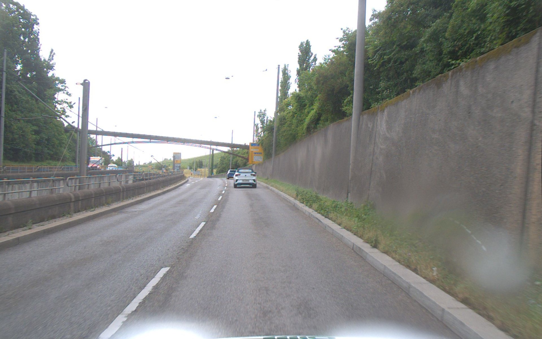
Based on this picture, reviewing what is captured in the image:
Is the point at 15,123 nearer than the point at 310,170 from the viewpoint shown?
No

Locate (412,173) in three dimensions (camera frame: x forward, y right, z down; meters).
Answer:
(10.22, 3.06, 0.15)

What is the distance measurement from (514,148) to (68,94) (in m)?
71.8

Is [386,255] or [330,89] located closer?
[386,255]

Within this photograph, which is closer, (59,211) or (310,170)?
(59,211)

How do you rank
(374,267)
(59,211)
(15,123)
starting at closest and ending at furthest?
(374,267), (59,211), (15,123)

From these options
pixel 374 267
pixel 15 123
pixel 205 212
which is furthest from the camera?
pixel 15 123

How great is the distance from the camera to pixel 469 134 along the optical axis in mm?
7787

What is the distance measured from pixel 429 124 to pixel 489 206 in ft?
10.1

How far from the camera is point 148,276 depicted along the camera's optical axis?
6562 millimetres

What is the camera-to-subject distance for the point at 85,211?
13.8 m

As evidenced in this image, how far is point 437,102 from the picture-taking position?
30.6 ft

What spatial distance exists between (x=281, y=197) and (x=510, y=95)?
18617 millimetres

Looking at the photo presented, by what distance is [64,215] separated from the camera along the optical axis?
12336mm

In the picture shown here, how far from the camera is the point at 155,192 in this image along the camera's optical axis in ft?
82.0

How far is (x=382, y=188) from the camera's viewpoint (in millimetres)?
12408

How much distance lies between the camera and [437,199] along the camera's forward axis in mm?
8744

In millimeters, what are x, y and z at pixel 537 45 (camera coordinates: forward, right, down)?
(6128, 3527, -1554)

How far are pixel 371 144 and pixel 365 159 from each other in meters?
0.69

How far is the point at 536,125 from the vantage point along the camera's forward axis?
595cm

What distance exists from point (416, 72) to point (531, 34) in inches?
325

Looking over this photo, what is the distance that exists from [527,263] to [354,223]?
4943 millimetres

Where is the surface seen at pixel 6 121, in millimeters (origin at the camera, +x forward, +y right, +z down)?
(47172, -27805, -4514)
